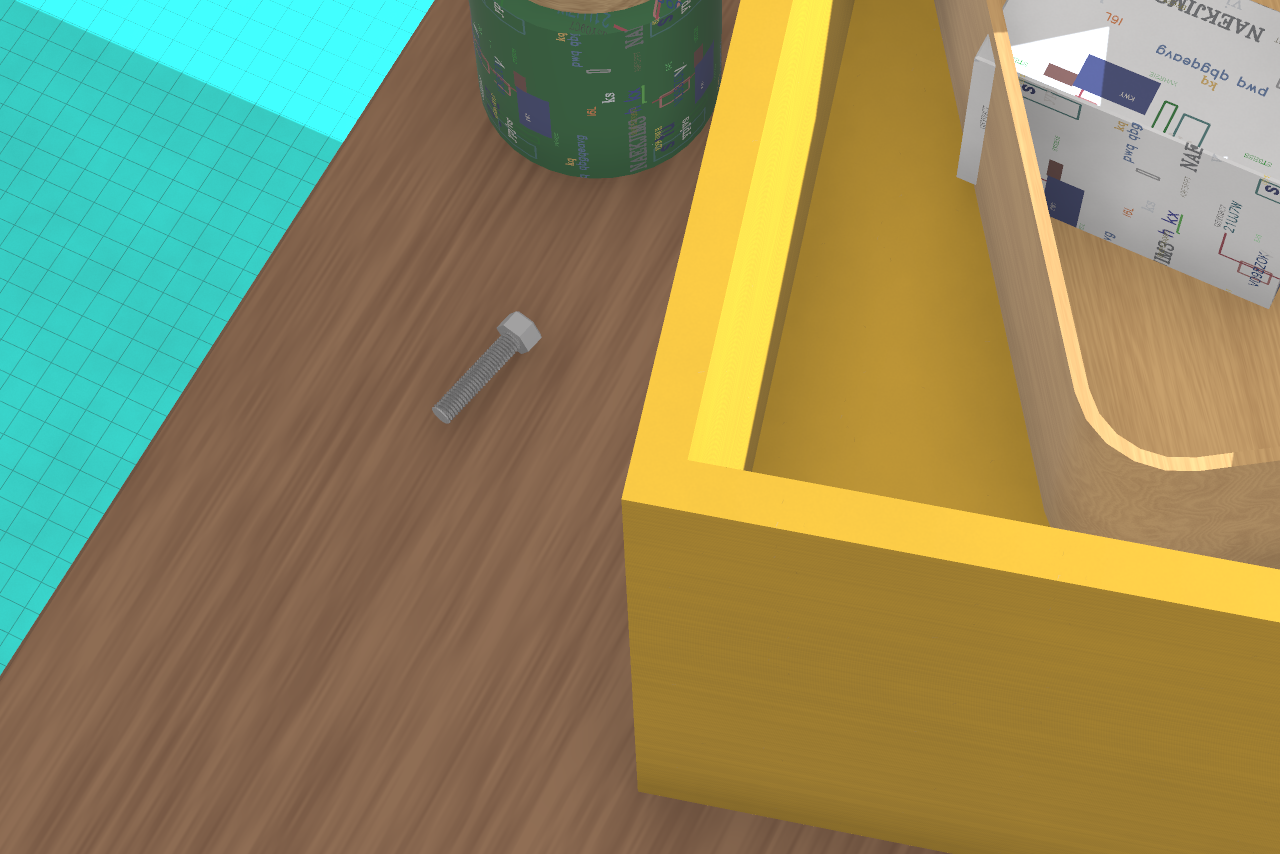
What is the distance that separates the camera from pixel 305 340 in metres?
1.003

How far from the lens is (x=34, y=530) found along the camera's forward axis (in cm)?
171.2

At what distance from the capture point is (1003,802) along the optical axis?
86.8 centimetres

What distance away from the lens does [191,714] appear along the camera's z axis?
3.096ft

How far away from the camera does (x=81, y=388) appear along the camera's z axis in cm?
175.3

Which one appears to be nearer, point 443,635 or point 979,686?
point 979,686

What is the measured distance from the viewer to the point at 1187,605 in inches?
28.23

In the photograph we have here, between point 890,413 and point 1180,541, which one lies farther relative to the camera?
point 890,413

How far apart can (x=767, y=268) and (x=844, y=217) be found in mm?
142

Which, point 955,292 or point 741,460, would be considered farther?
point 955,292

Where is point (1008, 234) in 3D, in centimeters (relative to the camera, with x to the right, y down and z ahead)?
(12.1, -6.3, 96.7)

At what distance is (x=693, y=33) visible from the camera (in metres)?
0.970

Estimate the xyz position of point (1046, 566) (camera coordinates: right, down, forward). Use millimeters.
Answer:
(100, 34, 722)

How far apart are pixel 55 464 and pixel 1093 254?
885 mm

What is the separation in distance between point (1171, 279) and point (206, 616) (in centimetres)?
34.4

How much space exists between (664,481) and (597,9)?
0.251 metres

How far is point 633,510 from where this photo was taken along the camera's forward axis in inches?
29.00
